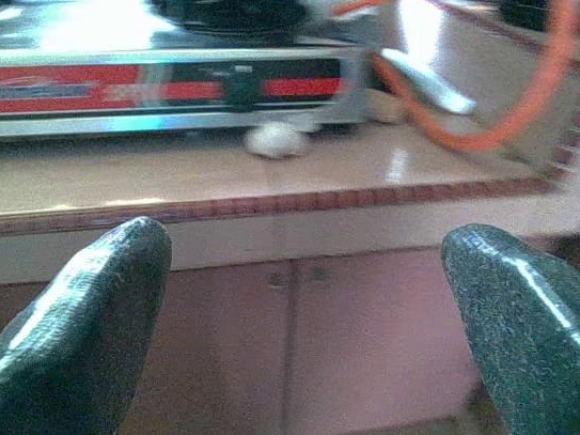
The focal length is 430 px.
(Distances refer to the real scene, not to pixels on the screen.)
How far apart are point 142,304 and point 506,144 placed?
497mm

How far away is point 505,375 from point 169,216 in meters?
0.337

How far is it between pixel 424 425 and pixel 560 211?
2.079 feet

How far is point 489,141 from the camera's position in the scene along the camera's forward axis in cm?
43.5

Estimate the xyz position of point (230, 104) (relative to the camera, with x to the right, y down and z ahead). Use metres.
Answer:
(-0.060, -0.113, 0.431)

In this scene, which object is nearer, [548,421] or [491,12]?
[548,421]

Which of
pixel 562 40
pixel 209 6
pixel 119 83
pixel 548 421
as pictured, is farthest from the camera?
pixel 209 6

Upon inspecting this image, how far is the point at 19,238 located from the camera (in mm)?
361

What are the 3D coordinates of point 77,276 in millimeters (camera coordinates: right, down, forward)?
(-33, 9, 67)

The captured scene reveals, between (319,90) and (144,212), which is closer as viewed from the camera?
(144,212)

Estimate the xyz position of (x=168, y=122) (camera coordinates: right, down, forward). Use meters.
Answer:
(-0.122, -0.095, 0.429)

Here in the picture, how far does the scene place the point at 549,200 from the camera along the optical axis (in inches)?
17.74

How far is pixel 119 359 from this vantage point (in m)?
0.072

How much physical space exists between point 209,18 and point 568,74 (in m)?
0.368

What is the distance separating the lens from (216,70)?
0.431 metres

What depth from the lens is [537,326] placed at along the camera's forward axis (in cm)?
6.9

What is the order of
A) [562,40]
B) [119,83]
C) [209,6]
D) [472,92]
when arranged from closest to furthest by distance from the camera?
[562,40] < [119,83] < [209,6] < [472,92]

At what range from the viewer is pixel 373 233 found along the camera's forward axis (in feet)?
1.429

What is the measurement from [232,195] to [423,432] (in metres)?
0.764

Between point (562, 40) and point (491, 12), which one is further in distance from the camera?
point (491, 12)

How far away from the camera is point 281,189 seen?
0.408 m

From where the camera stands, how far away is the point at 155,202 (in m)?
0.384

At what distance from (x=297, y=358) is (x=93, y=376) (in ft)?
2.078
